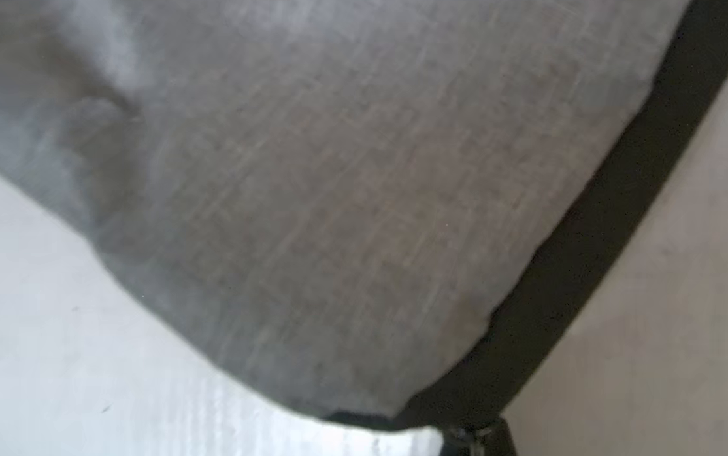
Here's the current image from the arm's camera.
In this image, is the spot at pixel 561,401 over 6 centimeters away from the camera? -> Yes.
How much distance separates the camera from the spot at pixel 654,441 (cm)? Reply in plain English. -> The spot at pixel 654,441 has a depth from the camera of 9.4 centimeters.
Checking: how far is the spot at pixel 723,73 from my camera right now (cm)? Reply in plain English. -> The spot at pixel 723,73 has a depth from the camera of 8.0 centimeters.
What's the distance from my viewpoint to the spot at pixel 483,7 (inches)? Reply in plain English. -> The estimated depth of the spot at pixel 483,7 from the camera is 3.2 inches.
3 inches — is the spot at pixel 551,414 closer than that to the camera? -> No.
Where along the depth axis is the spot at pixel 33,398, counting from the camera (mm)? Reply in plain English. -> The camera is separated from the spot at pixel 33,398 by 158 millimeters.
